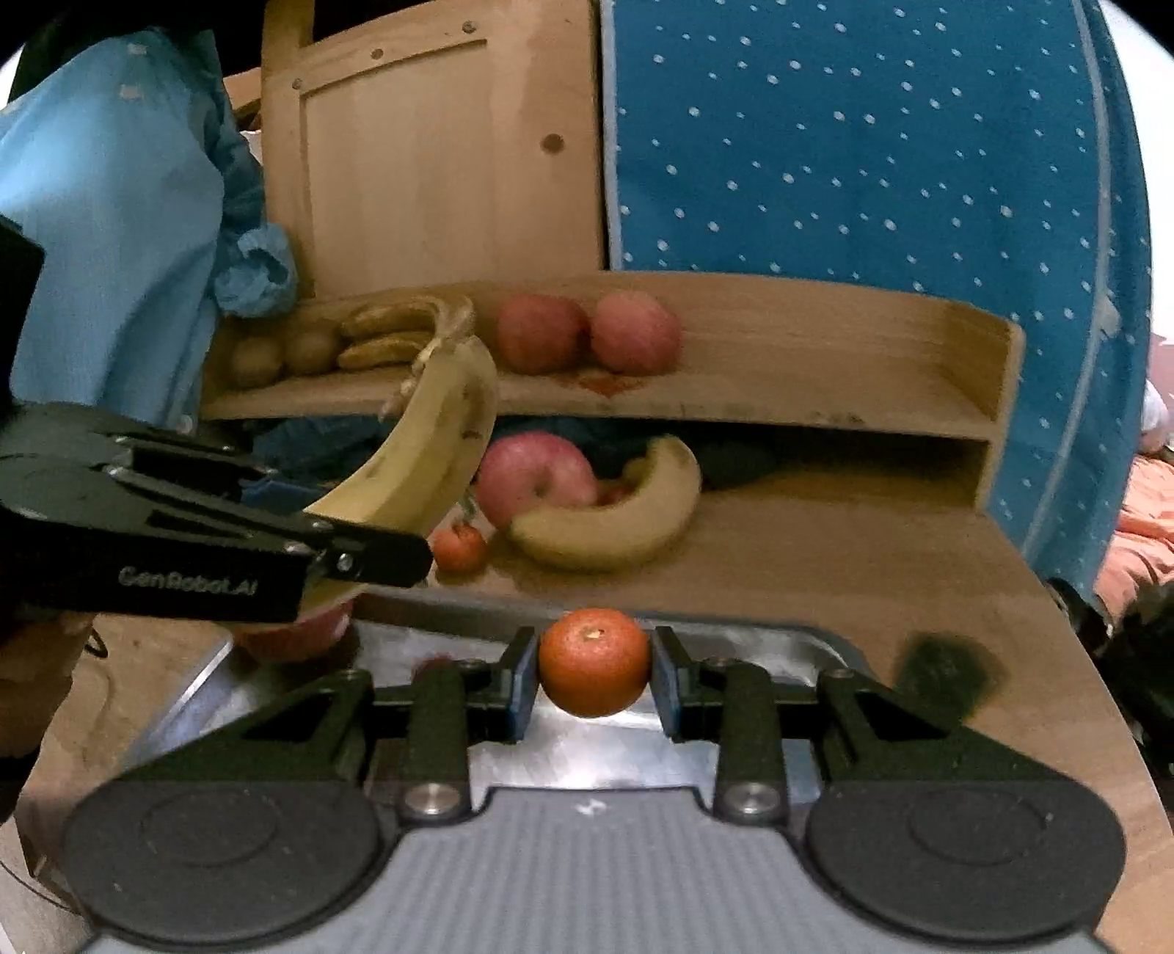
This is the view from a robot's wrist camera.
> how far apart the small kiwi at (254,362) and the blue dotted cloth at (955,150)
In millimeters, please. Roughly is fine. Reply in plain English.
I get 634 mm.
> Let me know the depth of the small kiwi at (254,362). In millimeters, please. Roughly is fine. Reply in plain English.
Depth: 425 mm.
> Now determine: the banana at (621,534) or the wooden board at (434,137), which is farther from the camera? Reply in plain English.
That's the wooden board.
